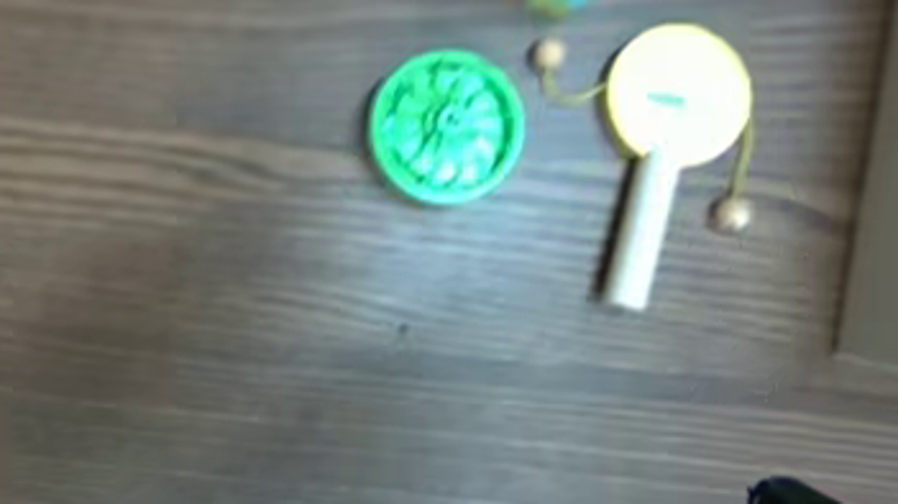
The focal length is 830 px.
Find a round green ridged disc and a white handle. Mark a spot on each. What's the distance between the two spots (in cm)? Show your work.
Round green ridged disc: at (446, 116), depth ~ 27.8 cm
White handle: at (643, 221), depth ~ 28.8 cm
Gap across the image ~ 7.8 cm
Depth gap = 28.8 - 27.8 = 1.0 cm
Total distance = sqrt(gap across the image**2 + depth gap**2) = sqrt(7.8**2 + 1.0**2) = 7.9 cm
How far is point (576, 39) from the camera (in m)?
0.303
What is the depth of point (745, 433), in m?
0.298
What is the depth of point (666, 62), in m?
0.294
